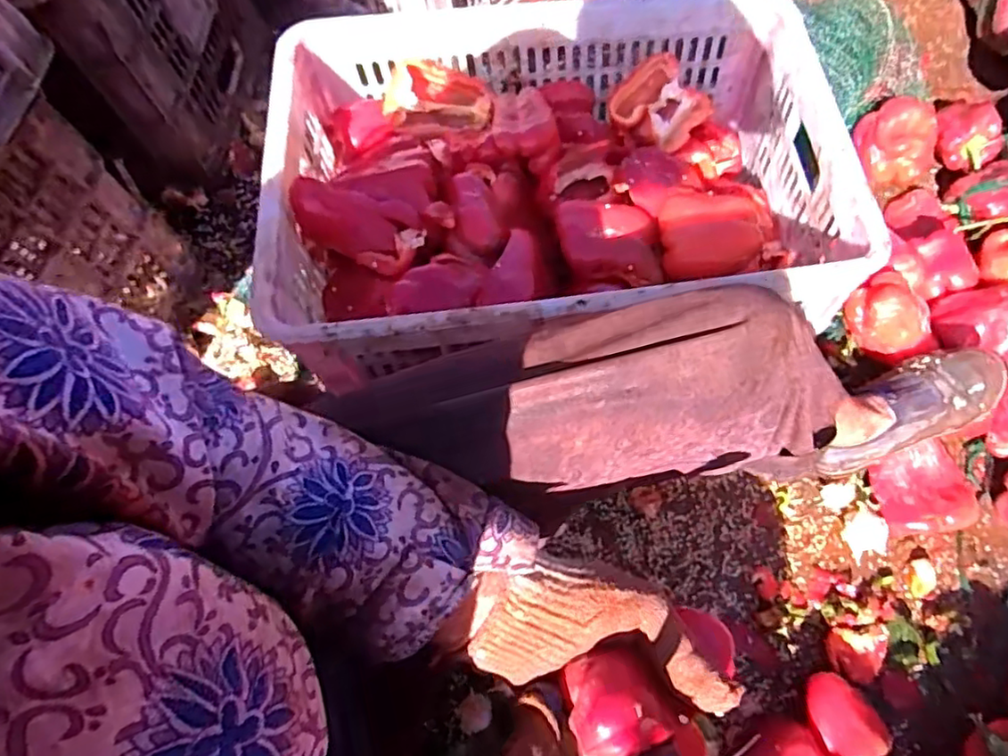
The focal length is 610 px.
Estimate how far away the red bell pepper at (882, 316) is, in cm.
72.4
